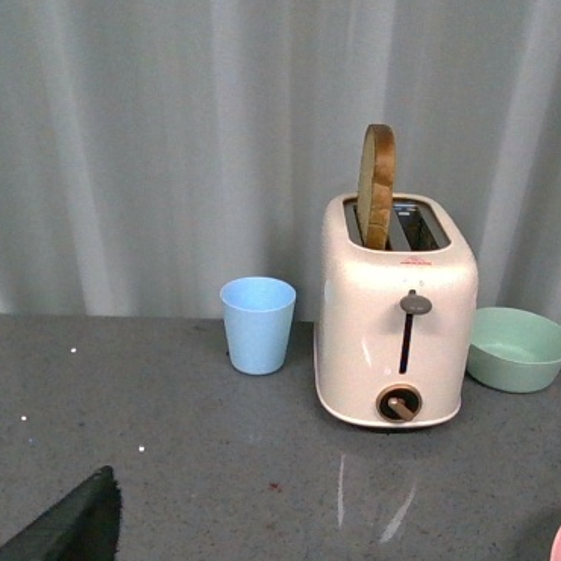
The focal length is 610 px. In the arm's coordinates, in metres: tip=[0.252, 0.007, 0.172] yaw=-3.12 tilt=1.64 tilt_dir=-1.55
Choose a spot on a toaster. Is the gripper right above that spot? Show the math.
Toaster: pixel (391, 337)
Spot straight below the gripper: below the picture
Offset right in the picture ≈ 0.076 m
Offset up in the picture ≈ 0.370 m
Picture right, in the arm's axes = (cos(yaw), sin(yaw)) = (cos(-3.12), sin(-3.12)) = (-1.000, -0.022)
Picture up, in the arm's axes = (-sin(yaw), cos(yaw)) = (0.022, -1.000)
Move = offset right × picture right + offset up × picture up = 0.076 × (-1.000, -0.022) + 0.370 × (0.022, -1.000) = (-0.068, -0.372) m
New position = tip + move = (0.252, 0.007) + (-0.068, -0.372) = (0.184, -0.365) m
Length of the move = √((-0.068)² + (-0.372)²) = 0.378 m
Lined up (within 0.02 m)? 0.378 ≥ 0.02, so no
